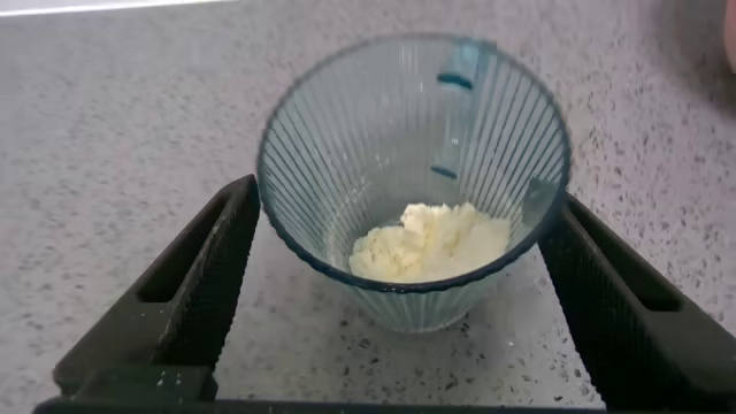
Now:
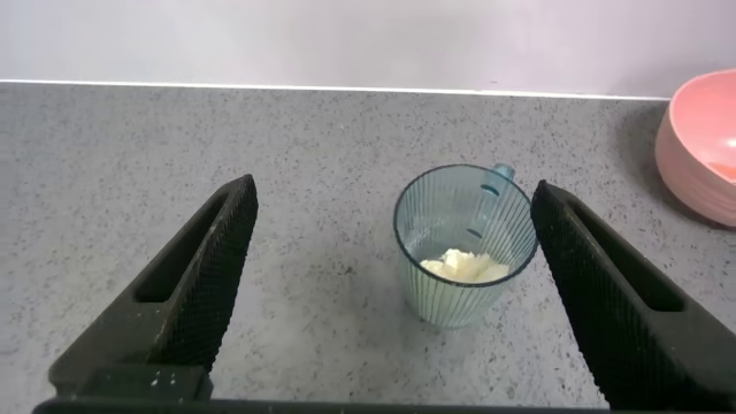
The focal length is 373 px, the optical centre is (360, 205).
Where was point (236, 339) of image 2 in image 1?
hidden
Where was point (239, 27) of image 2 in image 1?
out of view
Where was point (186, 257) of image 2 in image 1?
on the gripper
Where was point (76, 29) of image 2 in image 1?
out of view
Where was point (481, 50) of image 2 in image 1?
out of view
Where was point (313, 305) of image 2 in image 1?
hidden
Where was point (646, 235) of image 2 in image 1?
[707, 167]
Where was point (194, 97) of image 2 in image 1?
[70, 25]
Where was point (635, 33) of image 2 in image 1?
out of view
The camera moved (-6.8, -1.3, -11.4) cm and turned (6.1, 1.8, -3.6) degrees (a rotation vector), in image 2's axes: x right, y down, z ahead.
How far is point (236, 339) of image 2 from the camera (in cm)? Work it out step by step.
In image 1: hidden, so can't triangulate
Depth ≈ 29.9 cm
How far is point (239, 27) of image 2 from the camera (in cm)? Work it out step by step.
In image 1: out of view, so can't triangulate
Depth ≈ 41.3 cm
